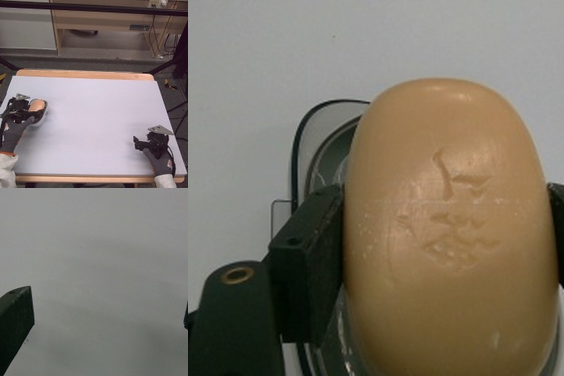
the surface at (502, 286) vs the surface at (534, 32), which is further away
surface at (534, 32)
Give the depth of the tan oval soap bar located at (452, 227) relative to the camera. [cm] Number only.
8.0
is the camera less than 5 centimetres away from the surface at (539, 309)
no
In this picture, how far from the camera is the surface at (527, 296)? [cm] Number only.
7.6
